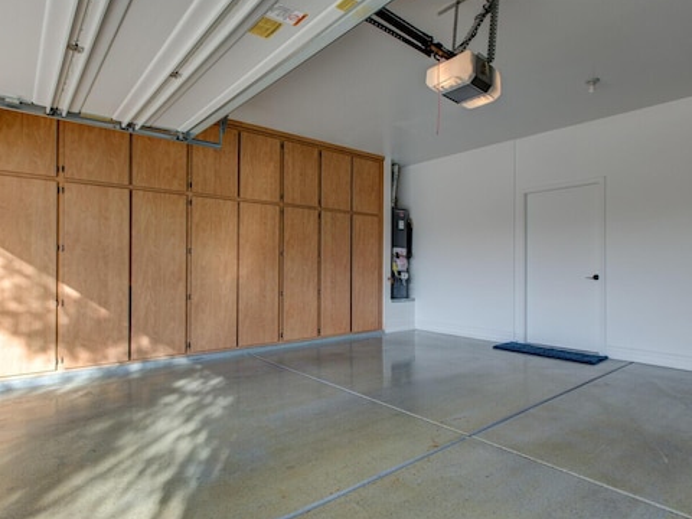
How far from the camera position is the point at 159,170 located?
185 inches

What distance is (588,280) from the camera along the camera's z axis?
5.42 metres

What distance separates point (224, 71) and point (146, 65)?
1.85 ft

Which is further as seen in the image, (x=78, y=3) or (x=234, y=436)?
(x=234, y=436)

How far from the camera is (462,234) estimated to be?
6.82m

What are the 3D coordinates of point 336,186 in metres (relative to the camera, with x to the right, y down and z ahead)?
(-0.16, -1.15, 6.40)

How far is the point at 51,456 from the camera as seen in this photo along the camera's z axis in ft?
8.03

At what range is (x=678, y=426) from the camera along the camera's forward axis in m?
3.05

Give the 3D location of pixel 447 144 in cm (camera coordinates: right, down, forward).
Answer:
(158, -179, 639)

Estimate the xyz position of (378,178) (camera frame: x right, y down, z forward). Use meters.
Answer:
(0.55, -1.41, 7.04)

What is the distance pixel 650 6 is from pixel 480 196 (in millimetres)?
3664

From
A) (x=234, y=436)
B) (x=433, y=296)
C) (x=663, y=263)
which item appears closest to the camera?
(x=234, y=436)

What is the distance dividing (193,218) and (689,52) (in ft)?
17.2

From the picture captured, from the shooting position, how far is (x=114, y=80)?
10.5ft

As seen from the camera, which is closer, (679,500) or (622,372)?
(679,500)

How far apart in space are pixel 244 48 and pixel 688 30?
3.50m

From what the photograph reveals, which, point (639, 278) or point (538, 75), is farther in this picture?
point (639, 278)

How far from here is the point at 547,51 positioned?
141 inches

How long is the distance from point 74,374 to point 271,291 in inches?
96.5

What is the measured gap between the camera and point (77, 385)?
3.93m

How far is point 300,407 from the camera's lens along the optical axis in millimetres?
3358

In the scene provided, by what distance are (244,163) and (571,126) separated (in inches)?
174

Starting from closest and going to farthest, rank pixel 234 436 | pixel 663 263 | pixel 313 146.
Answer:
pixel 234 436, pixel 663 263, pixel 313 146
